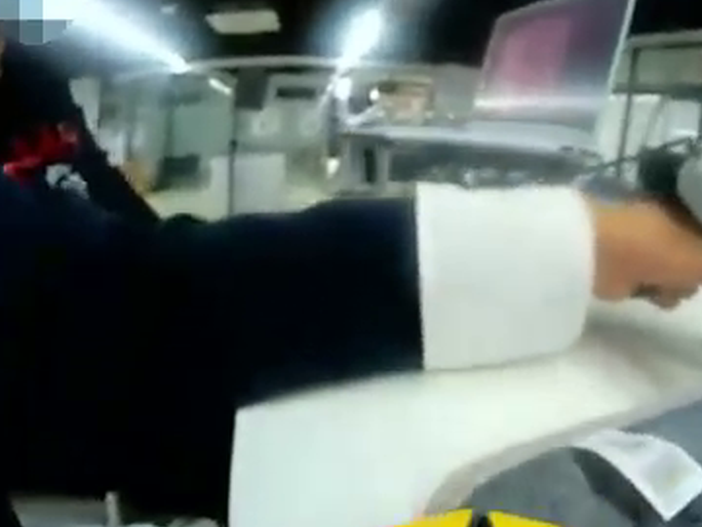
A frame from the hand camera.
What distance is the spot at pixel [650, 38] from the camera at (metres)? About 2.91 metres
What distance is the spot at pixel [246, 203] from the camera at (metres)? About 3.52 metres
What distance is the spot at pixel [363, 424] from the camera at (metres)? About 0.16 metres
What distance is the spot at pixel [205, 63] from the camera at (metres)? About 4.60 metres
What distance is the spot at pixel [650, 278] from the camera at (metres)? About 0.19 metres
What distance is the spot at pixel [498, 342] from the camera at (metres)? About 0.20 metres
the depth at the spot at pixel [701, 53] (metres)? About 2.39 metres
